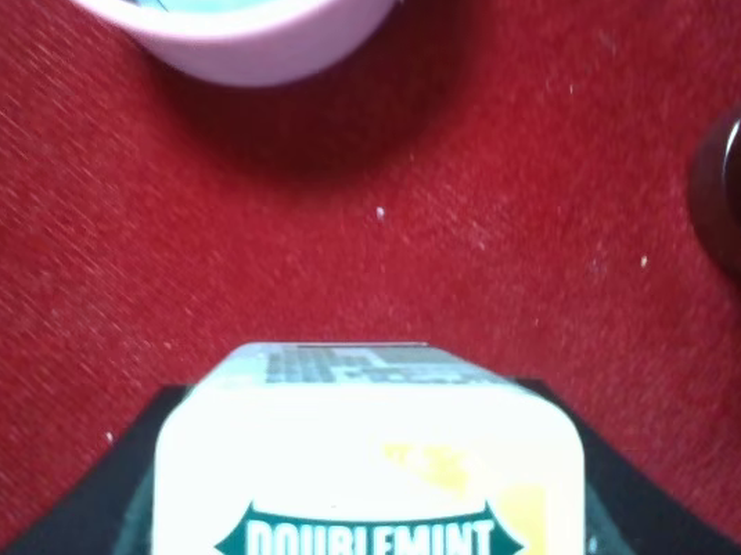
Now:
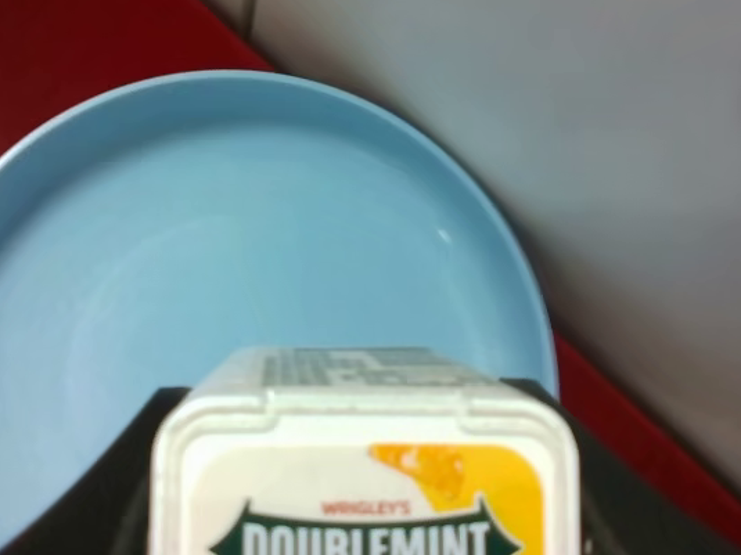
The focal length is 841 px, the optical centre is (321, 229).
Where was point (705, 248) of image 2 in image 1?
out of view
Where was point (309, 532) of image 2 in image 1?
moved
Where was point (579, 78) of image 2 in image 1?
out of view
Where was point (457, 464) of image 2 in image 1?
moved
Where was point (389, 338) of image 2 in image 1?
out of view
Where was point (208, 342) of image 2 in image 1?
out of view
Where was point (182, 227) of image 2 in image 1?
out of view
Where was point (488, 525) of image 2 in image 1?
moved
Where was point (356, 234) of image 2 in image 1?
out of view
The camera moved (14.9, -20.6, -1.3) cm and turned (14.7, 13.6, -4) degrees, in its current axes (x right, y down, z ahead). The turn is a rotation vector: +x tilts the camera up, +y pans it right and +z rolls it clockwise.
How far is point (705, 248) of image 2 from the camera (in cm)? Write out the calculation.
Match in image 1: out of view, so can't triangulate
Depth ~ 25.3 cm
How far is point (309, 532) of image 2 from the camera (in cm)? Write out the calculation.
Match in image 1: it moved, so can't triangulate
Depth ~ 7.6 cm
